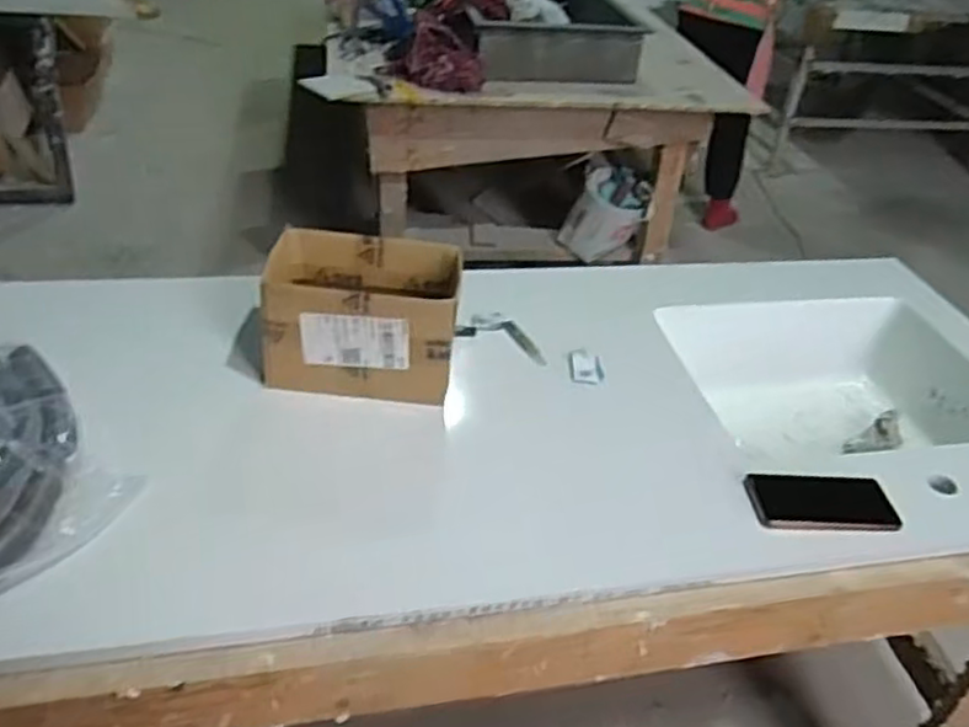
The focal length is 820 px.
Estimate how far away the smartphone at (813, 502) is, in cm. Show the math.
Edge pixels: (750, 501), (893, 506)
Actual size across the view ≈ 17.0 cm
Apparent size = √((893 − 750)² + (506 − 501)²) = 143 px
Depth = focal length × actual size / apparent size = 820 × 17.0 / 143 = 97.5 cm
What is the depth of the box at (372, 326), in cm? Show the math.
Edge pixels: (258, 316), (457, 316)
Actual size across the view ≈ 25.8 cm
Apparent size = 457 − 258 = 199 px
Depth = focal length × actual size / apparent size = 820 × 25.8 / 199 = 106.3 cm
